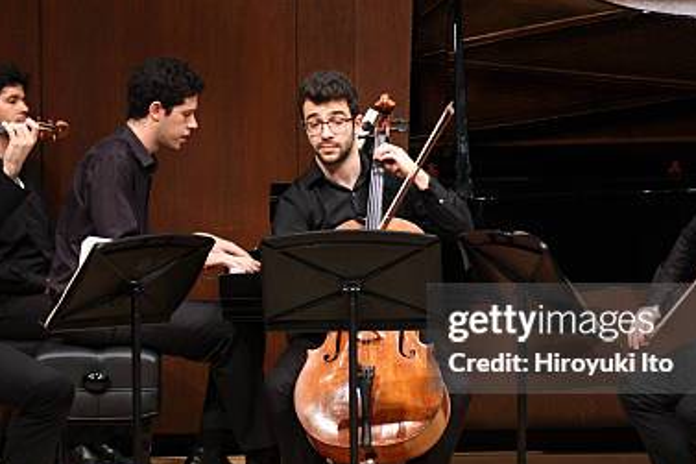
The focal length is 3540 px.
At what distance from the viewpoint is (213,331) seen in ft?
36.4

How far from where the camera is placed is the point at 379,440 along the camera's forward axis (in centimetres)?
865

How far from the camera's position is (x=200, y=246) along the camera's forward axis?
853cm

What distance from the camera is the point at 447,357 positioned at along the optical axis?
36.0 feet

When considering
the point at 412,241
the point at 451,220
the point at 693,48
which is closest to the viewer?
the point at 412,241

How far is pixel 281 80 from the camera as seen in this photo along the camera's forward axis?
13011 mm

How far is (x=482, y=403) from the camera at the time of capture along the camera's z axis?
13187 mm

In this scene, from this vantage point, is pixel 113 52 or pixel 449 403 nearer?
pixel 449 403

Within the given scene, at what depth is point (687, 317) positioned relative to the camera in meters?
10.9

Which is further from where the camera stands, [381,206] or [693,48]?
[693,48]

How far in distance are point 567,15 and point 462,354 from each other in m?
1.17

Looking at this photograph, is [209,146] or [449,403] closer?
[449,403]

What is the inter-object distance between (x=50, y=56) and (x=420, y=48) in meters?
2.32

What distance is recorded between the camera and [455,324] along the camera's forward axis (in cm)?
1093

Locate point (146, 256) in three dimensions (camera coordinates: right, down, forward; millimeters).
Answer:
(-477, 57, 8380)

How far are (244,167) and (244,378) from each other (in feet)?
6.96

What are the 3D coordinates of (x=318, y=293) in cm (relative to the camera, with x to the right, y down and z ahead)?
(-7, 14, 810)

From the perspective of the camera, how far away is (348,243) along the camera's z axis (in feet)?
26.3

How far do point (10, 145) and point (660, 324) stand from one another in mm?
1757

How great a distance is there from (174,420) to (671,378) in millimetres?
4450

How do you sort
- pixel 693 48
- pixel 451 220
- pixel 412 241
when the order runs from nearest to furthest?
1. pixel 412 241
2. pixel 451 220
3. pixel 693 48

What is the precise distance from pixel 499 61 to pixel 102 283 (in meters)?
3.23

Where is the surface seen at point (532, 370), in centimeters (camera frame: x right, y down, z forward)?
(62, 47, 1194)
